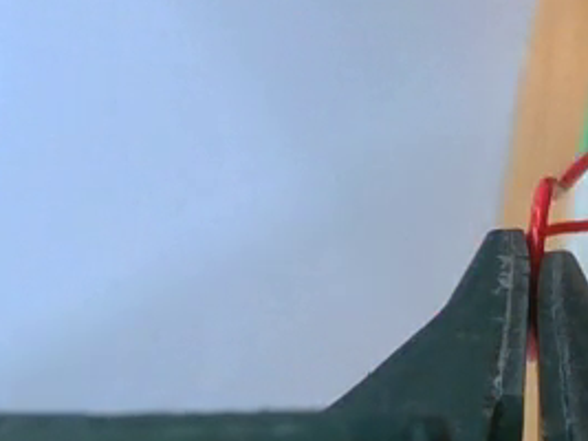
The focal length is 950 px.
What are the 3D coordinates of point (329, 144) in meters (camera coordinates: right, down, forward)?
(0.029, -0.059, 0.751)

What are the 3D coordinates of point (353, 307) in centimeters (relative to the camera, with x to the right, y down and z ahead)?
(4.9, 6.9, 77.6)

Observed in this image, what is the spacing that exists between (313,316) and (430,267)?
0.356 ft

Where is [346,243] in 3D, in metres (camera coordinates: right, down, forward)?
(0.043, 0.018, 0.767)

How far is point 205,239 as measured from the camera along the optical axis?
720 millimetres

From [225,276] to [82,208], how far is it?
111 mm

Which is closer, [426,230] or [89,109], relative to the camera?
[89,109]

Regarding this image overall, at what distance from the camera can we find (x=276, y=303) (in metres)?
0.75

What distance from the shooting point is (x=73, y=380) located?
695 millimetres

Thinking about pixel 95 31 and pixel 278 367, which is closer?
pixel 95 31

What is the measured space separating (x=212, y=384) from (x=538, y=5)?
41.3cm

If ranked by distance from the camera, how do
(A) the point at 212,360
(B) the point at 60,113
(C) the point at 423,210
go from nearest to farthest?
(B) the point at 60,113
(A) the point at 212,360
(C) the point at 423,210

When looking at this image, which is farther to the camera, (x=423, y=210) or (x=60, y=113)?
(x=423, y=210)

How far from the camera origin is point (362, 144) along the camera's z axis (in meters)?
0.76

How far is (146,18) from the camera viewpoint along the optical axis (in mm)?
686

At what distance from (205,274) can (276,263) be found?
0.175 feet

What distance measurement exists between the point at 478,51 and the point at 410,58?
68mm

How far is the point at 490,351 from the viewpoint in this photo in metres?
0.10

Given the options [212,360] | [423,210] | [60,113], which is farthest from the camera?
[423,210]

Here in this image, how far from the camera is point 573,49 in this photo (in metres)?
0.76

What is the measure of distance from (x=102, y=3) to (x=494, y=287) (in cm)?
59.4

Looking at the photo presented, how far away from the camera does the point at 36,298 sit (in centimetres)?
68.0

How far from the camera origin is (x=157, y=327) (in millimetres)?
714
